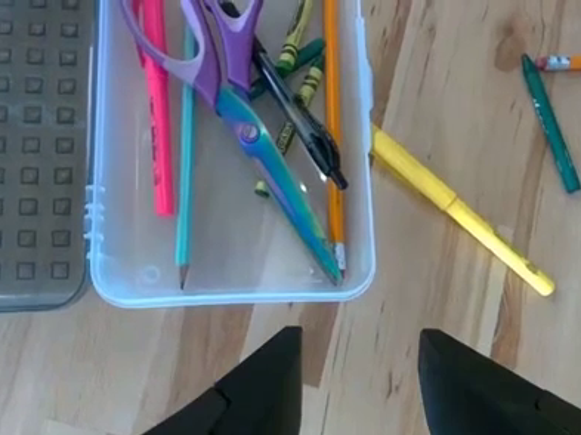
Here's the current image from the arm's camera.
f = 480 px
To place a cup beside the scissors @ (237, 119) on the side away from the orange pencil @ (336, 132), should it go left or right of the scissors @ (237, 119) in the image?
left
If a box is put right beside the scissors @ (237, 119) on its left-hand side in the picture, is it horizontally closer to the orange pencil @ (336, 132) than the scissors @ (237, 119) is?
no
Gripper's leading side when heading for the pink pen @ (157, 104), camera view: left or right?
left
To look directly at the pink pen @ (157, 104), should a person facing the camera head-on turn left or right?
right
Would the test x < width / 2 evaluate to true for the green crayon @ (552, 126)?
no
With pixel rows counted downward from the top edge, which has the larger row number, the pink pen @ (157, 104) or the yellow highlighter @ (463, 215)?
the yellow highlighter
